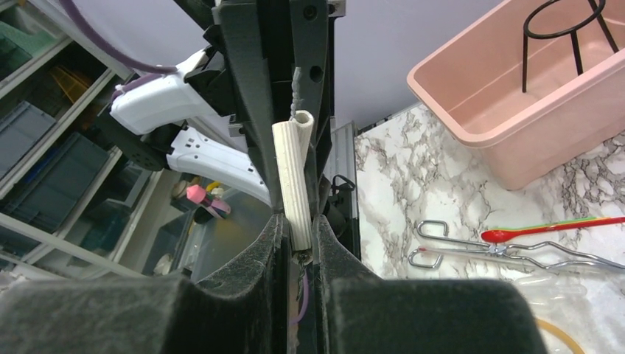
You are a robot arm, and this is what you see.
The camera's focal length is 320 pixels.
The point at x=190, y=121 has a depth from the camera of 29 inches.
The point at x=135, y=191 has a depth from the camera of 85 inches.
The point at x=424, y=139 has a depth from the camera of 24 inches.
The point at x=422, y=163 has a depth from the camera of 22 inches.
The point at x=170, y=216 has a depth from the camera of 99 inches.
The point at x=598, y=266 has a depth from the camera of 13 inches.
